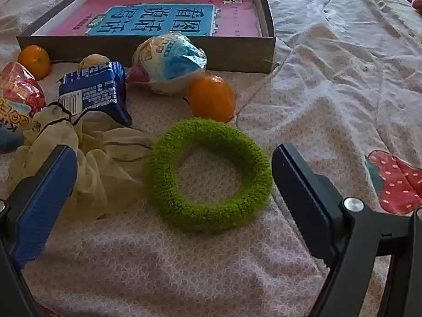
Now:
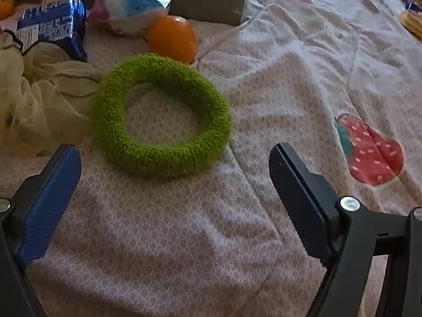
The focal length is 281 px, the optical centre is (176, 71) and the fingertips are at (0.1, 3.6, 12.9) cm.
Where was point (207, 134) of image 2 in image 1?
[252, 189]
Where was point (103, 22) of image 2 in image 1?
[143, 84]
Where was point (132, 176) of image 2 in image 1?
[186, 231]
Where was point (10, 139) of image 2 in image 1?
[68, 204]
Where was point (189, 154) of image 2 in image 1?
[238, 209]
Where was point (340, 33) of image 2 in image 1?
[365, 65]
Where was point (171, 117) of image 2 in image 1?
[217, 173]
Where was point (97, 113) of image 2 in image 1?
[151, 178]
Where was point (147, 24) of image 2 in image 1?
[186, 85]
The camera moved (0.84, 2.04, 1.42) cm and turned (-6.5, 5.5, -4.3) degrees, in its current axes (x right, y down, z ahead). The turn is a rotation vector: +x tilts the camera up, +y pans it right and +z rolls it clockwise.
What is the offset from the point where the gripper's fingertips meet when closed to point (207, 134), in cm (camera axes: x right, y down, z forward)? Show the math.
In image 1: (252, 189)
Lens distortion: too large to triangulate
Depth by eye ~ 14.2 cm
Right of the camera = (x - centre x) * depth / focal length = (207 - 176) * 14.2 / 281 = 1.6 cm
Down from the camera = (y - centre y) * depth / focal length = (134 - 71) * 14.2 / 281 = 3.2 cm
From the fingertips = (right, down, depth) - fingertips = (1.6, 3.2, 14.2) - (0.1, 3.6, 12.9) = (1.5, -0.4, 1.3) cm
Is that point where the fingertips would close? maybe
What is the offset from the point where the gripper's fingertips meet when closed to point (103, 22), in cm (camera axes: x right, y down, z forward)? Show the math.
In image 1: (143, 84)
Lens distortion: too large to triangulate
Depth by eye ~ 21.4 cm
Right of the camera ~ -5.7 cm
Down from the camera ~ -3.9 cm
From the fingertips = (right, down, depth) - fingertips = (-5.7, -3.9, 21.4) - (0.1, 3.6, 12.9) = (-5.8, -7.5, 8.5) cm
Is that point where the fingertips would close? no
